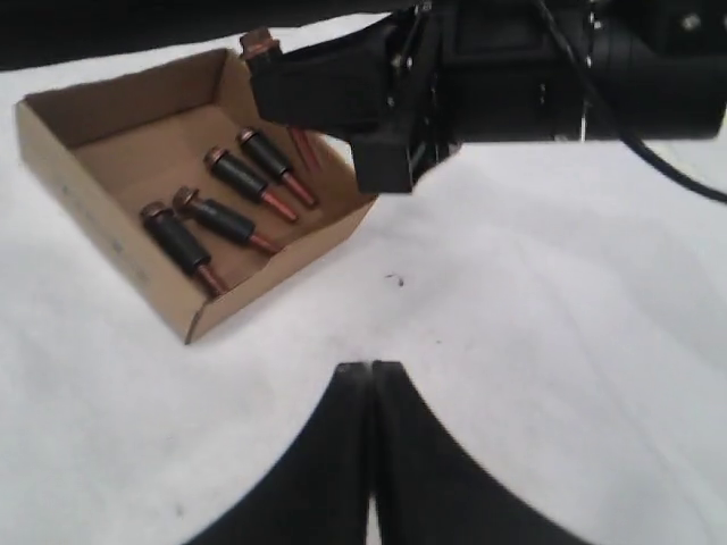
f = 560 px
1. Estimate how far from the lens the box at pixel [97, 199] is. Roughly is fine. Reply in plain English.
Depth: 0.28 m.
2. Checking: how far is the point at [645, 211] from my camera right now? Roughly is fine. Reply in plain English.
It's roughly 0.58 m from the lens.
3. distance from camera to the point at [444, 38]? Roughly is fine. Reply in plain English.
Somewhere near 0.21 m.
